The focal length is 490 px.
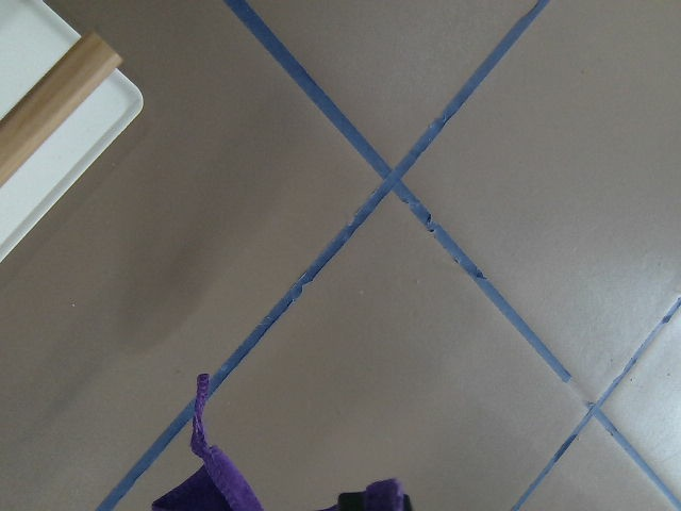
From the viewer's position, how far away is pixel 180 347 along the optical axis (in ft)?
1.118

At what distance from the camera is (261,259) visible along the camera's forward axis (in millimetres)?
348

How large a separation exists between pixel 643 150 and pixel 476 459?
13.71 inches

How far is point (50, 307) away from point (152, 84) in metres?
0.147

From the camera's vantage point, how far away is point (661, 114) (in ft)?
1.566

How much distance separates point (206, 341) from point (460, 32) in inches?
11.35

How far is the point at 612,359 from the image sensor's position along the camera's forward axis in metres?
0.555

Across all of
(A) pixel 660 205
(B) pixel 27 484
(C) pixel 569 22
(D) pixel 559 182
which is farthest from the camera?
(A) pixel 660 205

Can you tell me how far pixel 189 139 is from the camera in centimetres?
30.6

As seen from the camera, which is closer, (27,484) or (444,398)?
(27,484)

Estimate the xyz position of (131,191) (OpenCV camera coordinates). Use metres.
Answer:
(-0.127, -0.041, 0.301)

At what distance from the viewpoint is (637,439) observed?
0.628 meters

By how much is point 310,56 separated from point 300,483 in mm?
336

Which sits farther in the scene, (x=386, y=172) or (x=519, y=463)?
(x=519, y=463)

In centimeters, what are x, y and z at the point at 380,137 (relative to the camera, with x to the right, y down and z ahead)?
(2.9, -8.8, 36.0)

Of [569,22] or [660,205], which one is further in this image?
[660,205]

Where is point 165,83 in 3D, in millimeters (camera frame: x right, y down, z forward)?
(-104, -103, 292)

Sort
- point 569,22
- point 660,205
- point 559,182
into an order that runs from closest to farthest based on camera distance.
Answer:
point 569,22 → point 559,182 → point 660,205

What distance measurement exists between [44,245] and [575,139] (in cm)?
42.1

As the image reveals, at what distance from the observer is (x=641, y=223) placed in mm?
510

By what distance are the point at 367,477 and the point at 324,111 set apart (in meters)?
0.321

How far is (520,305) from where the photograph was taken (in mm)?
470

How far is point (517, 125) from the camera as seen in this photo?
0.408 m
